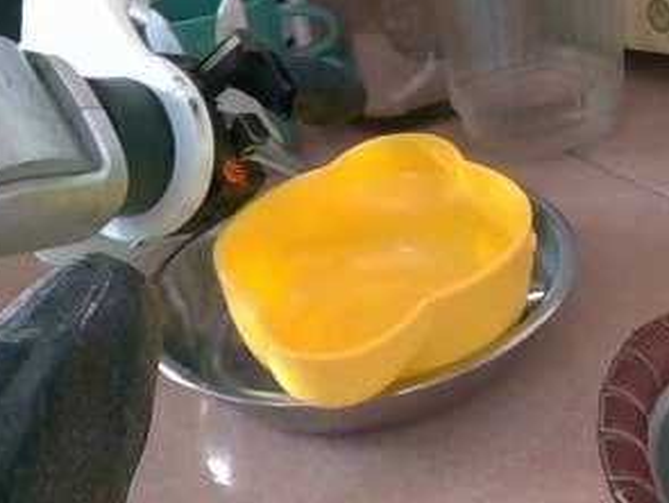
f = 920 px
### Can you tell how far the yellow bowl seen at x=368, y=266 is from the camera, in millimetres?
The camera is 343 millimeters from the yellow bowl seen at x=368, y=266.

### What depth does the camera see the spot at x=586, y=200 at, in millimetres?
423 millimeters from the camera.

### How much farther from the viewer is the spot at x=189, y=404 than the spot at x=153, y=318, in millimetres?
243 millimeters farther.

